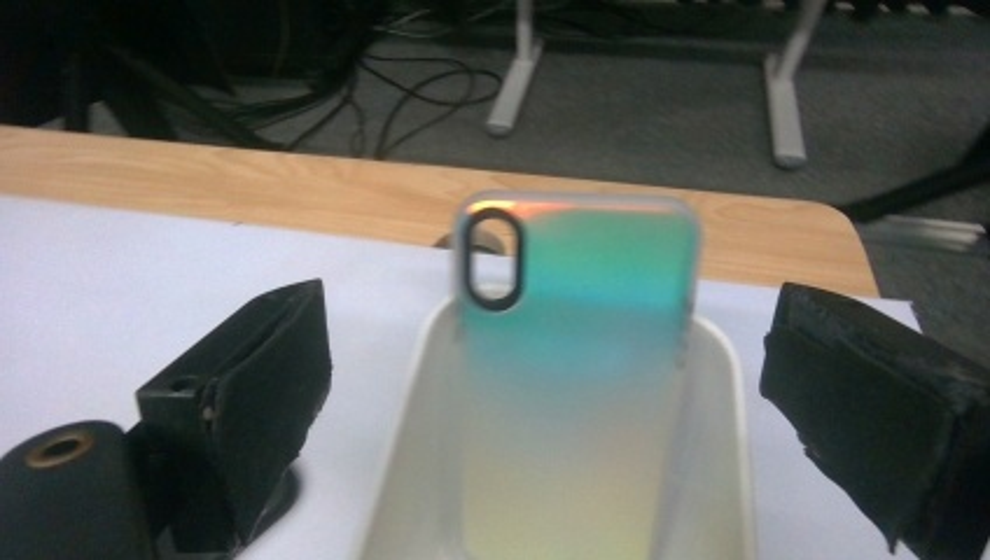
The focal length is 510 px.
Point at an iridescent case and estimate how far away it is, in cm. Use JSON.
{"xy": [573, 339], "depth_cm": 16.2}
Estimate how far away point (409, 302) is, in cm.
28.7
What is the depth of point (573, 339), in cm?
16.2
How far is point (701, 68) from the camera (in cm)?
156.0
